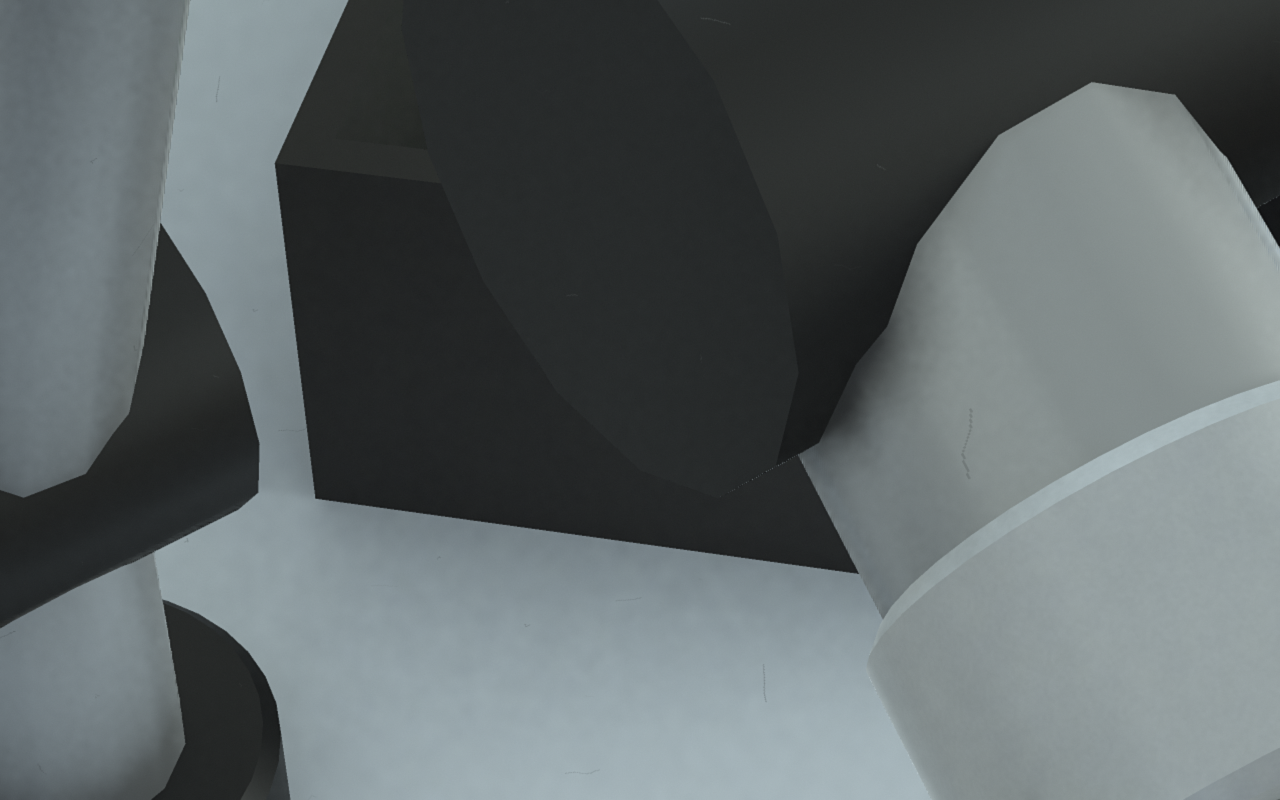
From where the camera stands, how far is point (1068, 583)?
14.43 inches

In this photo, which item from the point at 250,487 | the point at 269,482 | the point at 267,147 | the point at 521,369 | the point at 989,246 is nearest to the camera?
the point at 989,246

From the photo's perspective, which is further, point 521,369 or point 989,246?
point 521,369

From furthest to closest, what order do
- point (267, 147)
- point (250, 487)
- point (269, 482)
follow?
point (267, 147)
point (269, 482)
point (250, 487)

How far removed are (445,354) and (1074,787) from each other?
50.7cm

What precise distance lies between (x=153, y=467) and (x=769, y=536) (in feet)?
0.74

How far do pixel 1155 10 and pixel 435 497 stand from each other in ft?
1.71

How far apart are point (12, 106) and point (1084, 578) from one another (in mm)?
261

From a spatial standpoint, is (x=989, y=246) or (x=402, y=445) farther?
(x=402, y=445)

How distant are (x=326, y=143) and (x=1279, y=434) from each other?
0.49m

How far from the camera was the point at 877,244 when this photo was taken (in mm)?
381

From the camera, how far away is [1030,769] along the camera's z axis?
14.54 inches

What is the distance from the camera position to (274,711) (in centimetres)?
81.0

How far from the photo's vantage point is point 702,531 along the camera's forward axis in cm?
88.5

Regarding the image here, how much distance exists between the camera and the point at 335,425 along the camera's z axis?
2.908 feet

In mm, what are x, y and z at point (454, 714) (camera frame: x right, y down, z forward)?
(-48, 82, 850)

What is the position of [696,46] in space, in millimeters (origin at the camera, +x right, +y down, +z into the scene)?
(6, -40, 369)

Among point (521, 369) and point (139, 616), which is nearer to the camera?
point (139, 616)

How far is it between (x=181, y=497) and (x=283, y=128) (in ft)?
1.08

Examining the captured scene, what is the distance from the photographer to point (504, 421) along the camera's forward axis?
0.87m

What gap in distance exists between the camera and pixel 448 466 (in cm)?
88.8

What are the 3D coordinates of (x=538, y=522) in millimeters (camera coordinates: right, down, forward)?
(-28, 33, 896)

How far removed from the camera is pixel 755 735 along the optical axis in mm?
843
